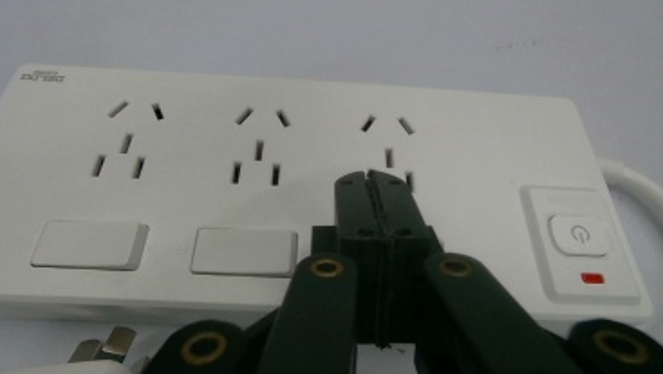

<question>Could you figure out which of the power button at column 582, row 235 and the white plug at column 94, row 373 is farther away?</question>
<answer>The power button.</answer>
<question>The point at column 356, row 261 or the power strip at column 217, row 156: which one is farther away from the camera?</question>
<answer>The power strip at column 217, row 156.</answer>
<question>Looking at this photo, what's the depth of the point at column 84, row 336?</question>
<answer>Around 12.3 centimeters.</answer>
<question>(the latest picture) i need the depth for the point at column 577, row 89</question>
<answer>Around 19.2 centimeters.</answer>
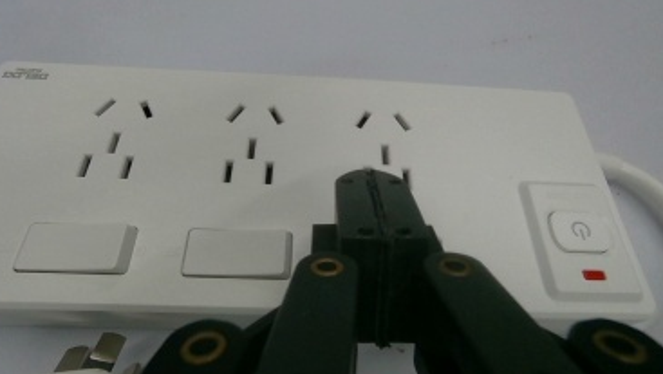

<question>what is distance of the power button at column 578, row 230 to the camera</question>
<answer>Around 12.1 centimeters.</answer>
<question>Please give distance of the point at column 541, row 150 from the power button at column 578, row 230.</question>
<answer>Around 3.1 centimeters.</answer>
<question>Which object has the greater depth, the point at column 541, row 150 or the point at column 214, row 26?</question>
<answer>The point at column 214, row 26.</answer>
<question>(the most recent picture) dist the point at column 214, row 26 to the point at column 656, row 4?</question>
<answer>Around 25.1 centimeters.</answer>
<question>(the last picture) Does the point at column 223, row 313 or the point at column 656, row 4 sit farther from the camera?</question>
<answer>The point at column 656, row 4.</answer>
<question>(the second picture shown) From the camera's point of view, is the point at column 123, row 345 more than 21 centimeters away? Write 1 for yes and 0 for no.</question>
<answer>0</answer>
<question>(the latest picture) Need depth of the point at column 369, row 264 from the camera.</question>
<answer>Around 7.9 centimeters.</answer>
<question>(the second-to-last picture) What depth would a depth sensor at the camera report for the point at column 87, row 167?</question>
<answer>Around 12.3 centimeters.</answer>
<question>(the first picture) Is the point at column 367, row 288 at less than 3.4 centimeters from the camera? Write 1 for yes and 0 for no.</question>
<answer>0</answer>
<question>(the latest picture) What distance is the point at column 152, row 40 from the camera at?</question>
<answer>Around 18.3 centimeters.</answer>
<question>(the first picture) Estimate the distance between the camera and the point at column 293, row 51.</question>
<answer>Around 19.1 centimeters.</answer>
